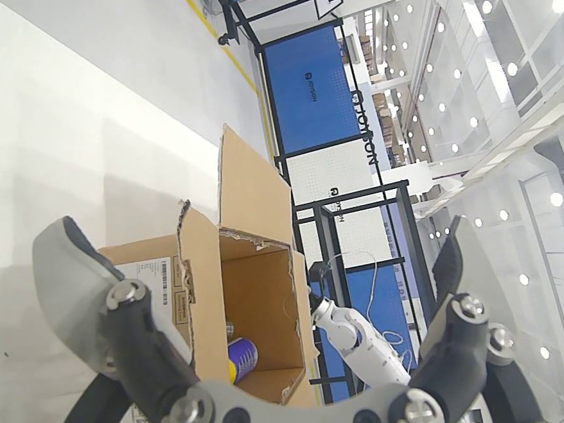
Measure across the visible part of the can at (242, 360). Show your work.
True size ≈ 6.2 cm
Edge pixels: (241, 337), (244, 375)
Size in the image = √((244 - 241)² + (375 - 337)²) = 38 px
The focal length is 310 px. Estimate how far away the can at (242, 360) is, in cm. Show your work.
Depth = focal length × true size / size in the image = 310 × 6.2 / 38 = 50.6 cm
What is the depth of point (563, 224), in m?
4.798
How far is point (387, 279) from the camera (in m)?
3.215
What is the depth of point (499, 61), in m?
4.788
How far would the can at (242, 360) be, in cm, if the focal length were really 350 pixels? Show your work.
Depth = focal length × true size / size in the image = 350 × 6.2 / 38 = 57.1 cm
